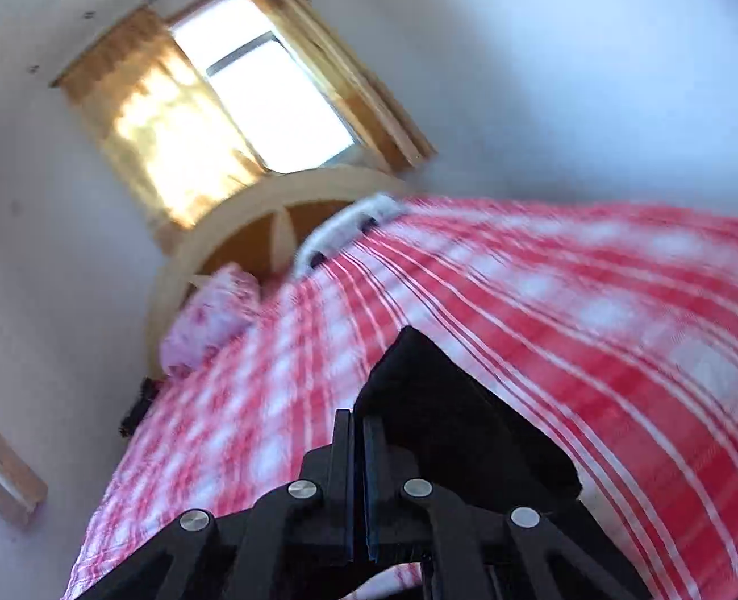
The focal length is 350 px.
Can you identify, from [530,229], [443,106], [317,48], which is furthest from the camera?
[443,106]

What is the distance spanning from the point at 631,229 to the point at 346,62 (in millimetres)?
1658

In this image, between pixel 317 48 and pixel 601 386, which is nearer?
pixel 601 386

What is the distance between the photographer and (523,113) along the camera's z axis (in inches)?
58.61

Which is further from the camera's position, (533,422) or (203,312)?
(203,312)

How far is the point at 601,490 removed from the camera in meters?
0.183

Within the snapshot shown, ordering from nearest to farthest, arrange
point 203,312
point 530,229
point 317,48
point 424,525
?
point 424,525 → point 530,229 → point 203,312 → point 317,48

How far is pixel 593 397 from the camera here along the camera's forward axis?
0.838 feet

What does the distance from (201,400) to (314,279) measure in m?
0.634

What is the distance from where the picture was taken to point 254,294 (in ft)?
5.061

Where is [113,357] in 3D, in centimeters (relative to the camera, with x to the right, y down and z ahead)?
(-162.4, 33.8, 177.9)

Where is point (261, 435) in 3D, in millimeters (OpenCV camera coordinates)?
(-199, 252, 596)

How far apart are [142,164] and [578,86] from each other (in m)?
2.185

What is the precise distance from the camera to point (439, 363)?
0.133m

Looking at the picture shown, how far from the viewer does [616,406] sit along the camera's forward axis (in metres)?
0.230

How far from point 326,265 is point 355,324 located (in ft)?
2.315

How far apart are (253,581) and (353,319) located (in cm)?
77.4

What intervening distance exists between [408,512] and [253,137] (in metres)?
1.996

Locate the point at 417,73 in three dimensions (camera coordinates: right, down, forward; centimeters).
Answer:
(29.2, -131.4, 170.4)

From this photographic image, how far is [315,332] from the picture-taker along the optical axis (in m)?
0.883

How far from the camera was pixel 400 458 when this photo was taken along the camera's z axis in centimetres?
9.2

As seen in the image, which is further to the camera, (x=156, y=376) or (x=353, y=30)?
(x=156, y=376)

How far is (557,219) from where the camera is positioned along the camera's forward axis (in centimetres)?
65.5
